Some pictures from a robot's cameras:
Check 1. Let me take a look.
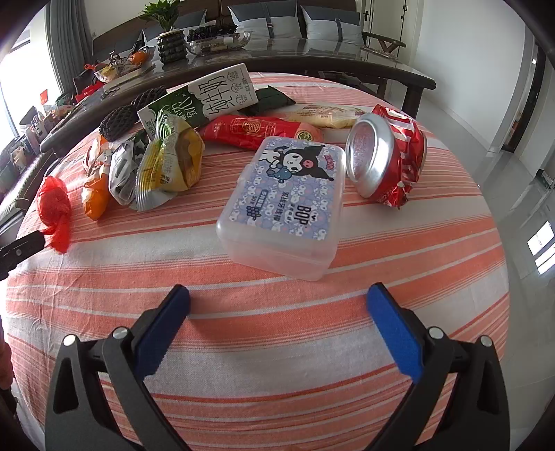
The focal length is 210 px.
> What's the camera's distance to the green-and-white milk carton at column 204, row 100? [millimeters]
175 millimeters.
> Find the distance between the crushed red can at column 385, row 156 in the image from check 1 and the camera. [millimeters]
111 millimeters.
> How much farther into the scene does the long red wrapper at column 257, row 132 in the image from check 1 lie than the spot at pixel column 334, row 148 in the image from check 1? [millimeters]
36 millimeters.
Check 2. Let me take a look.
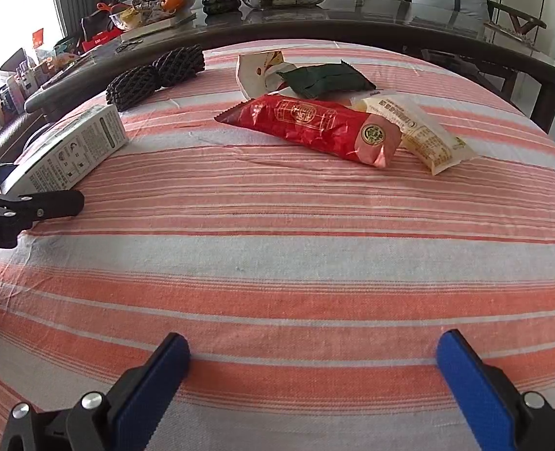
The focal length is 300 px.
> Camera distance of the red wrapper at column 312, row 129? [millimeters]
183 millimeters.
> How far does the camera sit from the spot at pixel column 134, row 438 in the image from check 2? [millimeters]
60 millimeters.
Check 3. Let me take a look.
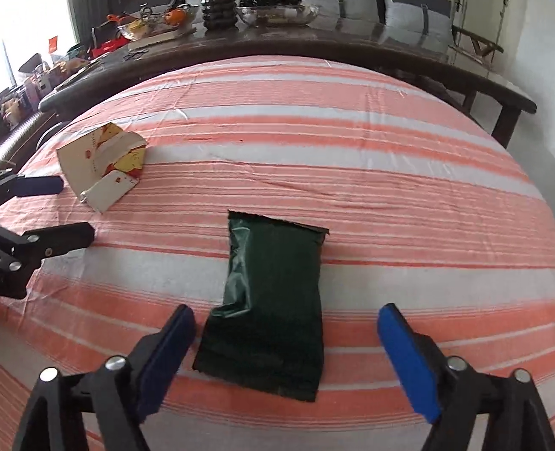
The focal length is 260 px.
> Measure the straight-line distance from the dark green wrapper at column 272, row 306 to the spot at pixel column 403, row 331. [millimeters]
53 millimeters.
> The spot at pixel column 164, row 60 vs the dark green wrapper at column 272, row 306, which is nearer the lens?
The dark green wrapper at column 272, row 306.
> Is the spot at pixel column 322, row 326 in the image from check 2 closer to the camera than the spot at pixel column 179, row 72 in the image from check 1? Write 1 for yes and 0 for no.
1
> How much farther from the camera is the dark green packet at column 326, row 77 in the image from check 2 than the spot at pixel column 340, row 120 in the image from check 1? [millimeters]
99 millimeters.
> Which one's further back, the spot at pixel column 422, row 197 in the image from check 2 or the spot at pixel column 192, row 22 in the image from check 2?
The spot at pixel column 192, row 22 in the image from check 2.
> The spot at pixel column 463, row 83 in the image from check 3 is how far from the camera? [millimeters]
400 millimeters.
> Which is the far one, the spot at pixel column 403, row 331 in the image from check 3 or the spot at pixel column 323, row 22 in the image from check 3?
The spot at pixel column 323, row 22 in the image from check 3.
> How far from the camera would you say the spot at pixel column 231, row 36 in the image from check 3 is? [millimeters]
460 millimeters.
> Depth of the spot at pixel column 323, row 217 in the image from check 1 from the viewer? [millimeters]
101 millimeters.
